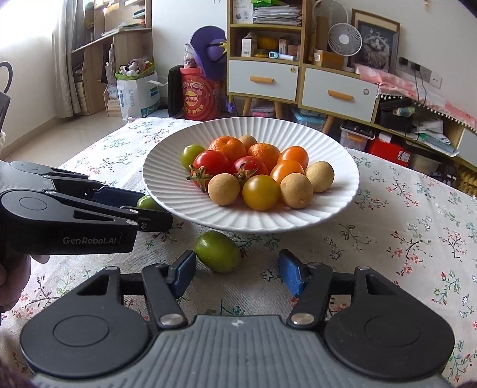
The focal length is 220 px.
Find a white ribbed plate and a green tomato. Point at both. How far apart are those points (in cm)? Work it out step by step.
White ribbed plate: at (164, 174), depth ≈ 19.8 cm
Green tomato: at (216, 249), depth ≈ 14.7 cm
Difference in the image plane ≈ 7.8 cm
Depth difference = 19.8 − 14.7 = 5.1 cm
Total distance = √(difference in the image plane² + depth difference²) = √(7.8² + 5.1²) = 9.3 cm
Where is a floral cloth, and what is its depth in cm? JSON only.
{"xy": [406, 225], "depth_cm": 19.1}
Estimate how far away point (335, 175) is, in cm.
19.6
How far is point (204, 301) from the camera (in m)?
0.137
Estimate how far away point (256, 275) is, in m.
0.153
